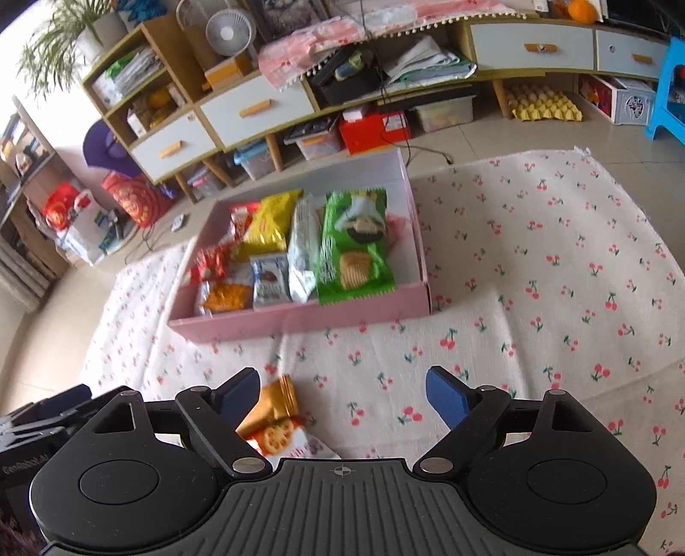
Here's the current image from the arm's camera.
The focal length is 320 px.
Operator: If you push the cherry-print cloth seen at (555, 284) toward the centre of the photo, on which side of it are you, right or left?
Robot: Right.
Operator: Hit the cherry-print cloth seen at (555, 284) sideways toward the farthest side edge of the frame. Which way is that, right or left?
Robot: Left.
